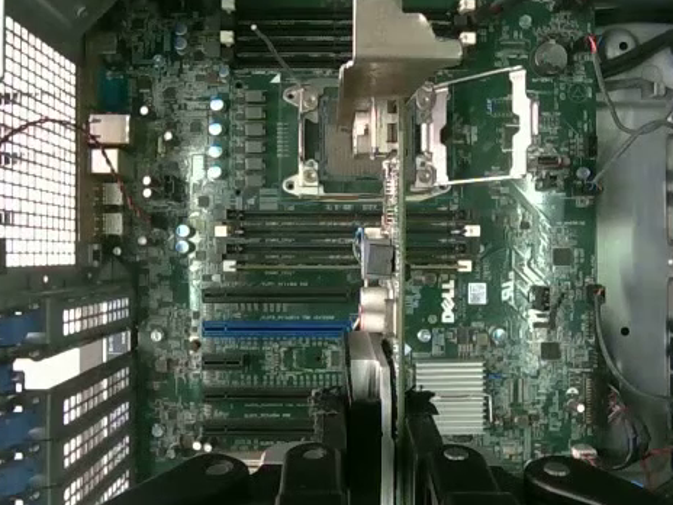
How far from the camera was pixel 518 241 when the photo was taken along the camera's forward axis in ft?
1.156

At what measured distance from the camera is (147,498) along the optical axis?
0.091 metres

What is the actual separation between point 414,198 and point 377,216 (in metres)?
0.025

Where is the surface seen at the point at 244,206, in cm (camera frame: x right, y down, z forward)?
(-5.7, -2.8, 35.4)

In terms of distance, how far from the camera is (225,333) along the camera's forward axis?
1.134 ft

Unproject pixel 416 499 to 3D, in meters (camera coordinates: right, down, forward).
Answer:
(0.016, 0.050, 0.116)

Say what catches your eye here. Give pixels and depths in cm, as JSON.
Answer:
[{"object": "gpu", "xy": [379, 385], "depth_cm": 14.3}, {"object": "small finned heatsink", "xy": [457, 395], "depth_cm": 34.8}, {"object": "processor socket", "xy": [335, 154], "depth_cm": 35.2}]

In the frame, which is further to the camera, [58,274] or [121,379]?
[121,379]

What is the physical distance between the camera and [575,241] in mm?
352

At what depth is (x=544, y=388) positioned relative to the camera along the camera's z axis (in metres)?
0.351

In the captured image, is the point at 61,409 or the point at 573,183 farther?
the point at 573,183

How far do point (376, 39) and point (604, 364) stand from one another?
0.305 metres

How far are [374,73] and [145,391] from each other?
29.2cm

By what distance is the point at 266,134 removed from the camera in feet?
1.159

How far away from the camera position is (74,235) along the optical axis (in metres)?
0.314

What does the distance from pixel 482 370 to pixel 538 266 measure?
73 millimetres

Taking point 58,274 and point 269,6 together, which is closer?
point 58,274

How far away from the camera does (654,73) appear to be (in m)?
0.370
